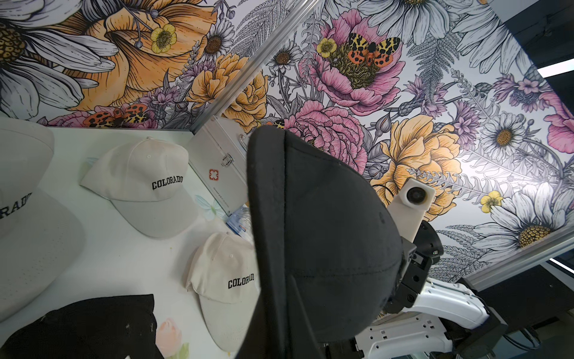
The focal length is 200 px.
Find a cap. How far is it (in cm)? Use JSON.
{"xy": [138, 173], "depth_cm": 42.2}
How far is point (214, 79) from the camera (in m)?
0.665
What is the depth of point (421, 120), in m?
0.655
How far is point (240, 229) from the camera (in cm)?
62.2
